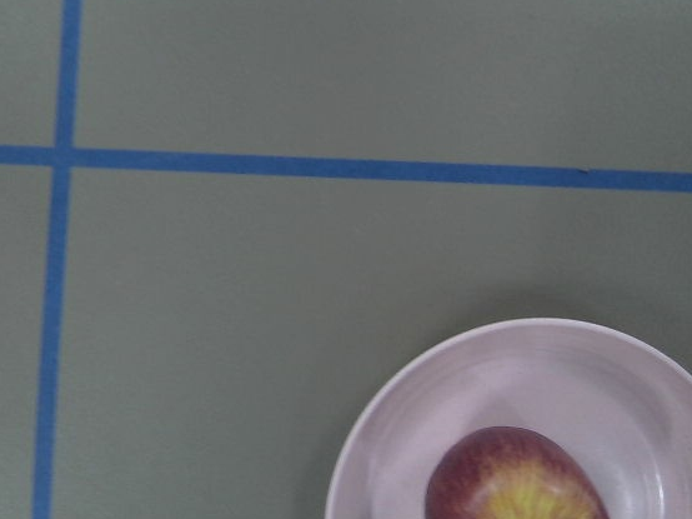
In this picture, how far from the camera is the surface at x=326, y=282? Answer: roughly 30.1 centimeters
For this image, determine the depth of the surface at x=119, y=164. Answer: roughly 30.4 centimeters
Let me know the depth of the surface at x=80, y=468. Answer: roughly 31.0 centimeters
What's the distance from my viewpoint to the surface at x=78, y=313? Answer: roughly 30.7 centimeters
20 centimeters: is the surface at x=387, y=494 farther than that from the camera? Answer: yep
Give me the depth of the surface at x=557, y=189. Answer: roughly 29.5 centimeters
Please tell me the depth of the surface at x=491, y=293 as seen from the camera. Answer: roughly 29.8 centimeters
